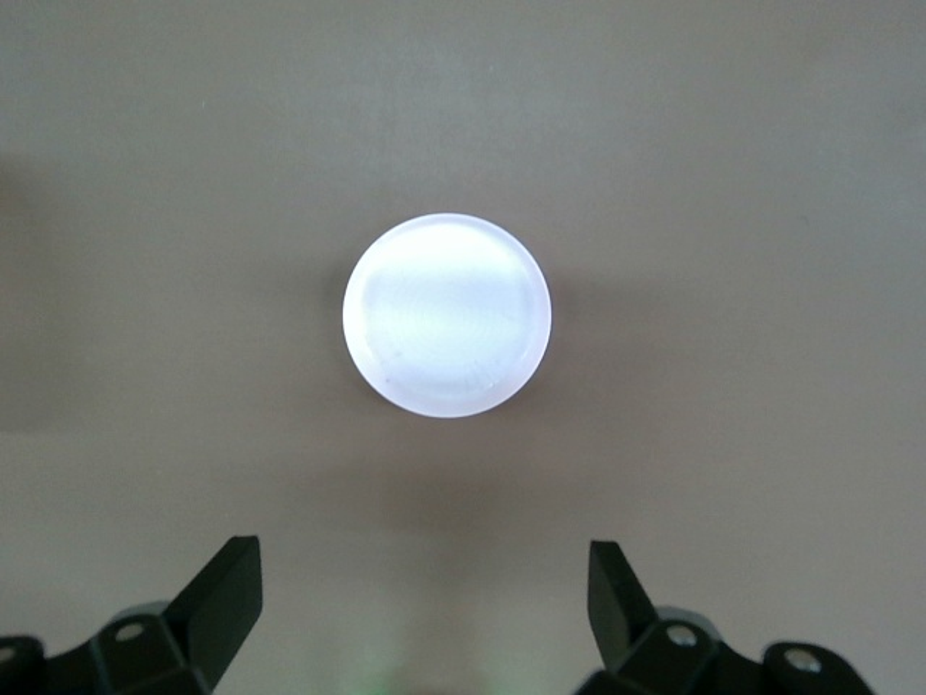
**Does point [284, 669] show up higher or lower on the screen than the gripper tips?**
lower

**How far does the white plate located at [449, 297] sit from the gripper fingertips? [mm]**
360 millimeters

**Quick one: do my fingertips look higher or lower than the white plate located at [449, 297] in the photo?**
lower

